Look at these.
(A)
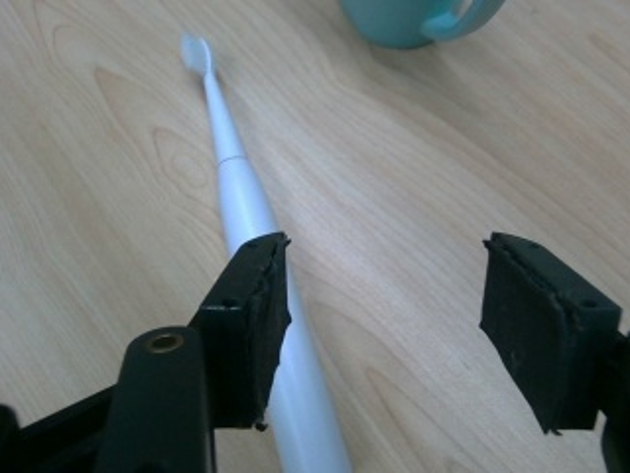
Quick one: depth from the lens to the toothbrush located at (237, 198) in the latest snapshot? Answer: It's about 0.200 metres away.
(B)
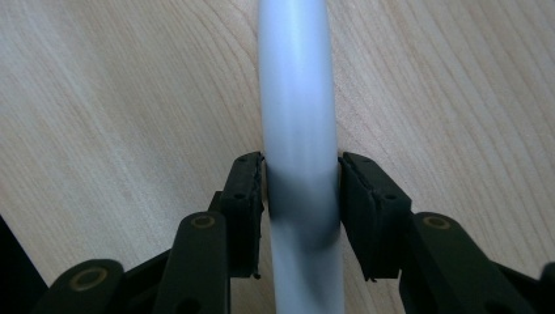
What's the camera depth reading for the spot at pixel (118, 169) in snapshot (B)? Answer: Around 0.114 metres.
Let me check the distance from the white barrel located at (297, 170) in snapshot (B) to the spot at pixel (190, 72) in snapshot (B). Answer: roughly 0.059 metres
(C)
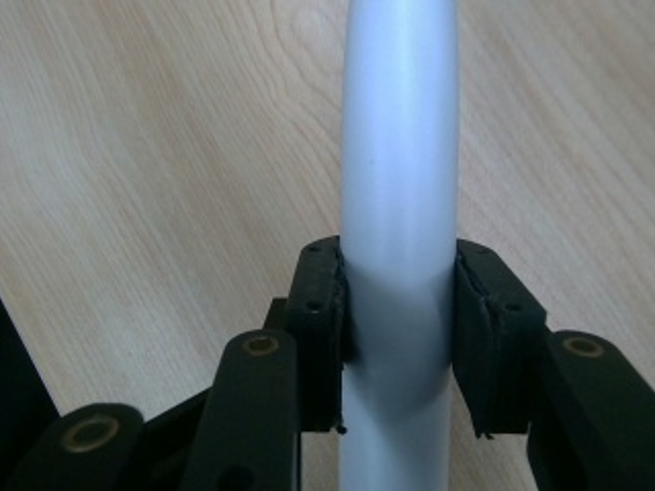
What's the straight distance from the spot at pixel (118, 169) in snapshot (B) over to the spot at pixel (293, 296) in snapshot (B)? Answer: 0.083 metres or so.
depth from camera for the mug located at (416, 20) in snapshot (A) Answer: Looks like 0.221 metres.
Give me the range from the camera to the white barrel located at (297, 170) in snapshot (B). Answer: The white barrel located at (297, 170) in snapshot (B) sits about 0.085 metres away.
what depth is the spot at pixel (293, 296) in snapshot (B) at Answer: 0.091 metres, roughly.
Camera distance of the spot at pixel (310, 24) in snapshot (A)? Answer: Depth: 0.255 metres.
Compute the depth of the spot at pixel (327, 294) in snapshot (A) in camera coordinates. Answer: It's about 0.200 metres away.
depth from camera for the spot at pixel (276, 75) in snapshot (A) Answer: 0.245 metres or so.
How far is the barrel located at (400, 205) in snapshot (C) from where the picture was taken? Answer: That's 0.085 metres.
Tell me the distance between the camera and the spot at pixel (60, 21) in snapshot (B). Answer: 0.107 metres.
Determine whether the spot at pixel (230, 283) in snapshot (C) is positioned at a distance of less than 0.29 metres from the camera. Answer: Yes
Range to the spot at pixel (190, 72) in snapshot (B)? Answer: Looks like 0.109 metres.
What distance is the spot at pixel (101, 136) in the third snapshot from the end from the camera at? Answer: Maybe 0.238 metres.
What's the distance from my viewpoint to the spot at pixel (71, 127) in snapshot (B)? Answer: 0.112 metres or so.
